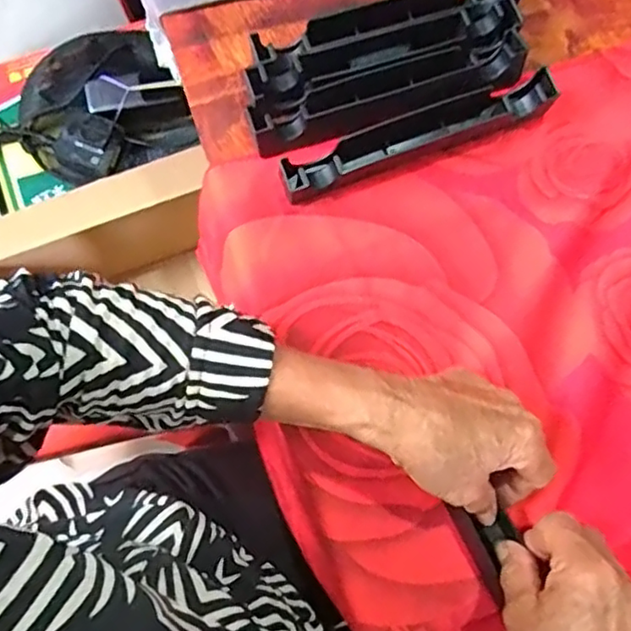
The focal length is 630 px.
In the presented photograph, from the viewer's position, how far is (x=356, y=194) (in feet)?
1.43

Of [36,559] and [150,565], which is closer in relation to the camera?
[36,559]

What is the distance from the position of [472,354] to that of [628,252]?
13.0 centimetres

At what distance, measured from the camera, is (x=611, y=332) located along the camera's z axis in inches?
16.39

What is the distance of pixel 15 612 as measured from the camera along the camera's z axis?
215 millimetres

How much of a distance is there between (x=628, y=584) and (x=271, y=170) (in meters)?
0.32

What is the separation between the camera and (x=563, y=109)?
45.3 cm

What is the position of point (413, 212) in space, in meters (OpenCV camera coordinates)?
(0.068, -0.071, 0.437)

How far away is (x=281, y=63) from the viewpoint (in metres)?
0.44

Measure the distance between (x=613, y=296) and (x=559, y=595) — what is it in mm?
203

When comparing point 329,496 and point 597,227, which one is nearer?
point 329,496

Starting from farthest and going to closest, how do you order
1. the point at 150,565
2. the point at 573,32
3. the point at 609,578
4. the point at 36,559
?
the point at 573,32 > the point at 150,565 > the point at 609,578 > the point at 36,559

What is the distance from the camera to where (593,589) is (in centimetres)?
29.6

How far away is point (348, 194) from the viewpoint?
437 millimetres

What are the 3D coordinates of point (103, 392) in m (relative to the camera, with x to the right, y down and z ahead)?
(-0.108, 0.039, 0.322)

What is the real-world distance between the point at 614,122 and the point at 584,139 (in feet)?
0.08

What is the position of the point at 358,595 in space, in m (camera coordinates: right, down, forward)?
(0.026, 0.169, 0.381)

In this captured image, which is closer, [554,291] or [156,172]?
[554,291]

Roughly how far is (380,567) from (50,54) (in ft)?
2.86

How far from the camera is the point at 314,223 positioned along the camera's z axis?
1.425ft

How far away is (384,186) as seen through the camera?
43.8 cm

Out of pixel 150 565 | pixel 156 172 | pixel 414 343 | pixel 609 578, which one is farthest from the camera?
pixel 156 172

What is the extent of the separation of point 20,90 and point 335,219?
736 millimetres
